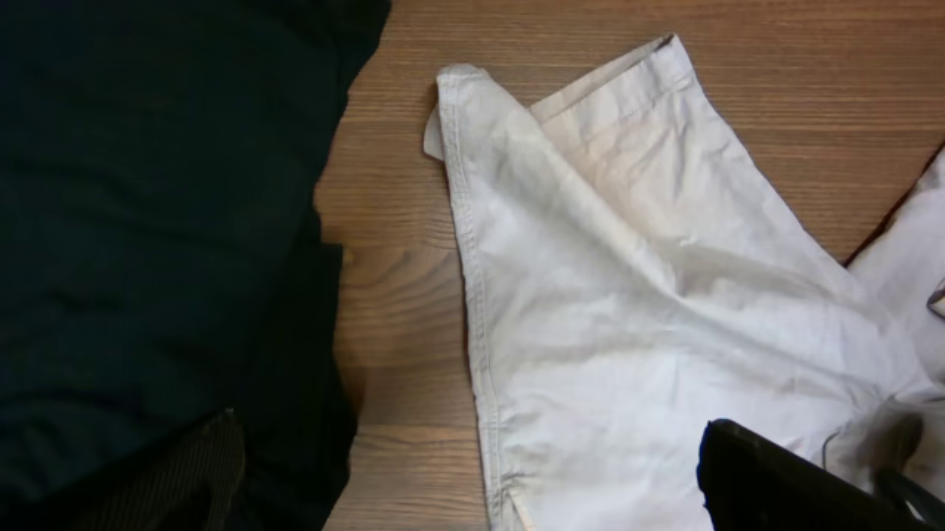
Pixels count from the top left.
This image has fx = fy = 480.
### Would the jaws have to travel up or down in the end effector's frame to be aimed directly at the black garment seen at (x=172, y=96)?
You'd move up.

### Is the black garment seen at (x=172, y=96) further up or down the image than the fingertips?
The black garment seen at (x=172, y=96) is further up in the image.

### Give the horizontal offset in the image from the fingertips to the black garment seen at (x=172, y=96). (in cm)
Roughly 19.1 centimeters to the left.

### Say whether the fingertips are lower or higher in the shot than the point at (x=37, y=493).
The fingertips are higher in the shot.

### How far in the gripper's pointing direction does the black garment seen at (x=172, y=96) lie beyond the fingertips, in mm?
About 247 millimeters.

